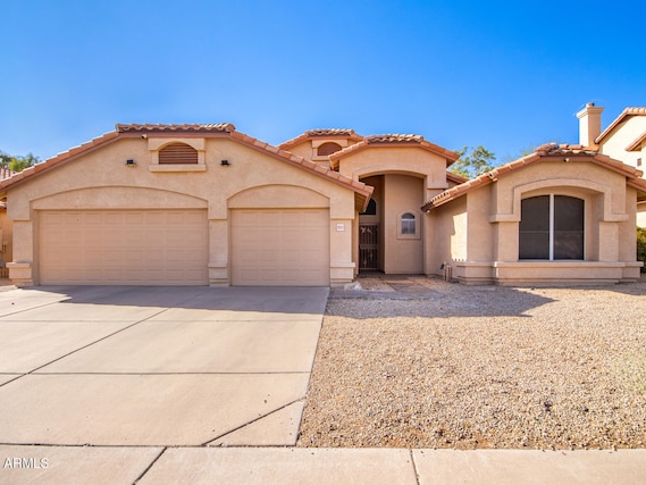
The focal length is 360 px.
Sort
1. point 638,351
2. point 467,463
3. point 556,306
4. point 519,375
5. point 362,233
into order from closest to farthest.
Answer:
point 467,463
point 519,375
point 638,351
point 556,306
point 362,233

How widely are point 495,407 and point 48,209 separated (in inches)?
523

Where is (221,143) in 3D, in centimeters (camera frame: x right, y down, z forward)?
(-307, -300, 1118)

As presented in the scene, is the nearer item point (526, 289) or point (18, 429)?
point (18, 429)

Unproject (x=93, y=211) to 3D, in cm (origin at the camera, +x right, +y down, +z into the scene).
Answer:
(-713, -95, 1153)

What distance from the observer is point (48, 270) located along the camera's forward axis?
11646mm

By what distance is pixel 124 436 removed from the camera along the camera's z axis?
10.1 ft

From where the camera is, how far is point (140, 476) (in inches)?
101

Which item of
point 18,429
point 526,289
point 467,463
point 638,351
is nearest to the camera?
point 467,463

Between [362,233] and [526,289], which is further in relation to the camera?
[362,233]

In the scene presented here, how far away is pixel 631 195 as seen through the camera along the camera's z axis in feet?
37.8

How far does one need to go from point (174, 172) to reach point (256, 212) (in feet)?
9.00

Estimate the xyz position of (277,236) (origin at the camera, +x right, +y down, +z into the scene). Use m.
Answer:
(-1.39, -0.17, 11.25)

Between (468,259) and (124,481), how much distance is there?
10.9 meters

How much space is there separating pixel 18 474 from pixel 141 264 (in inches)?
374

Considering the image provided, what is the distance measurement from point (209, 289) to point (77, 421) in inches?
297

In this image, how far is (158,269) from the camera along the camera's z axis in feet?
37.4

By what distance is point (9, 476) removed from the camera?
2626mm

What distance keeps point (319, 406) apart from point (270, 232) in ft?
26.7

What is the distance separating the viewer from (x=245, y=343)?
5517 mm

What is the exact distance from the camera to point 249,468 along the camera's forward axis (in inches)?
104

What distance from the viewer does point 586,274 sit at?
11.2 m

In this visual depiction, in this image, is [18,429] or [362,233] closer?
[18,429]
